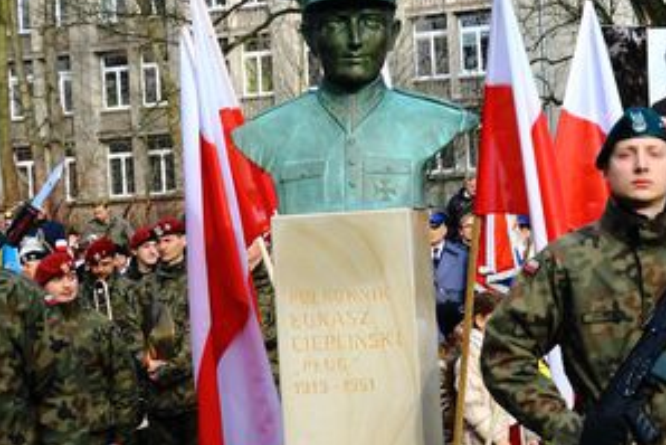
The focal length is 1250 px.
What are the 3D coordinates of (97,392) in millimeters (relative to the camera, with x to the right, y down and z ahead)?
(-1361, 989, 7454)

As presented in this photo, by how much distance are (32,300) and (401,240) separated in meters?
1.40

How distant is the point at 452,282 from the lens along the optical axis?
10.3 m

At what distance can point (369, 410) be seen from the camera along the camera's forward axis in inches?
173

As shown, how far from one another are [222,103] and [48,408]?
1.88 m

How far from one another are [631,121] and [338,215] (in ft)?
3.54

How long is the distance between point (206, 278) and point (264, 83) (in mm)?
36067

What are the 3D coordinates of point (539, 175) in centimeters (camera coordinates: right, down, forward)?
(93, -21, 557)

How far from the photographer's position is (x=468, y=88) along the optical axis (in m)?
39.1

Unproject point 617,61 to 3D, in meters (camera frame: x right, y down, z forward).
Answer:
(3.27, -1.86, 14.16)

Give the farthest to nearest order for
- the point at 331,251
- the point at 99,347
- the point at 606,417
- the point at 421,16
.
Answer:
1. the point at 421,16
2. the point at 99,347
3. the point at 331,251
4. the point at 606,417

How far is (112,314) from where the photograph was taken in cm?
977

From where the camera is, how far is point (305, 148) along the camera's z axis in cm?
473

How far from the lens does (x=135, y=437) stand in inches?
391

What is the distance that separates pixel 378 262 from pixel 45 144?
35007 mm

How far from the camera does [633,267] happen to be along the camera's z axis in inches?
155

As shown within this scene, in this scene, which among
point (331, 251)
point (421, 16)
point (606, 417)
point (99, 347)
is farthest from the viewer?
point (421, 16)

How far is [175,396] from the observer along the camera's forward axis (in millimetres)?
8697

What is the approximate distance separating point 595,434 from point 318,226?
4.18ft

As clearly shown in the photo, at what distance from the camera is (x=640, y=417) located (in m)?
3.74

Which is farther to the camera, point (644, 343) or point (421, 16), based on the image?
point (421, 16)

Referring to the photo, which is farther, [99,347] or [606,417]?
[99,347]

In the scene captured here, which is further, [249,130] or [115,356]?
[115,356]
